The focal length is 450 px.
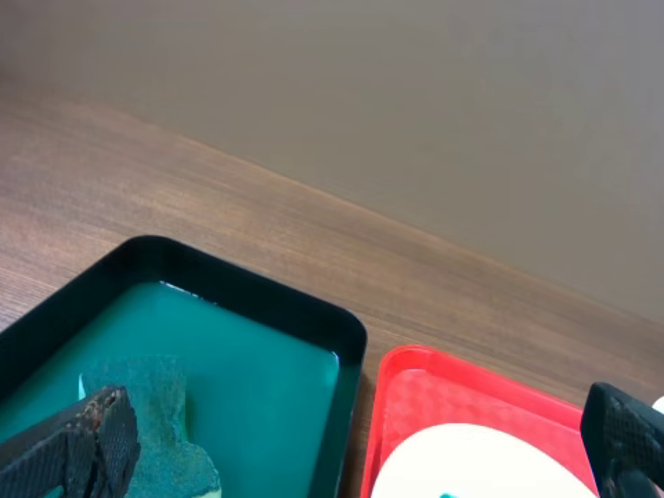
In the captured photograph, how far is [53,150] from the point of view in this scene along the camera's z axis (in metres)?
0.490

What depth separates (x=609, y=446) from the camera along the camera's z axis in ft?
0.272

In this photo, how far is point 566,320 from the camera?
0.545 metres

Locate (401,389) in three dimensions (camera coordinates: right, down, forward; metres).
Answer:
(0.055, 0.109, 0.346)

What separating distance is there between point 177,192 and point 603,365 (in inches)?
20.07

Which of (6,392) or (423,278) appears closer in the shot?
(6,392)

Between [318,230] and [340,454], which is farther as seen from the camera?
[318,230]

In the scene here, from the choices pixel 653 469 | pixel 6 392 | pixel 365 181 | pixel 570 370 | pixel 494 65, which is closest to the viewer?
pixel 653 469

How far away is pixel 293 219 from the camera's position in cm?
53.6

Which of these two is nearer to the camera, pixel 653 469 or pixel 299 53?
pixel 653 469

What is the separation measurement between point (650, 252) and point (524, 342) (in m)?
0.286

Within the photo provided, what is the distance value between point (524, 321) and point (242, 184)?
0.380m

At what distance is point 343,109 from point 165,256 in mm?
331

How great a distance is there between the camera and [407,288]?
19.10 inches

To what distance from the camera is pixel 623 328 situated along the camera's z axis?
581mm

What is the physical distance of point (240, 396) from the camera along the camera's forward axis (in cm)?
29.5

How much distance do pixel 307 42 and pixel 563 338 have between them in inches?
18.52

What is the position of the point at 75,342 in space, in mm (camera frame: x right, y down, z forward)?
(-160, 58, 290)

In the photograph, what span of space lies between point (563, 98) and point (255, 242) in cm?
40.9

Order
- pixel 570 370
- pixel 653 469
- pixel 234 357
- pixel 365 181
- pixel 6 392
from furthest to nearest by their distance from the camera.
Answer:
pixel 365 181
pixel 570 370
pixel 234 357
pixel 6 392
pixel 653 469

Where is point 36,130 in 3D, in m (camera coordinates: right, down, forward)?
(-0.327, -0.131, 0.517)

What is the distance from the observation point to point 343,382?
32.4 centimetres

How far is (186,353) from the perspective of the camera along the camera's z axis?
12.26 inches
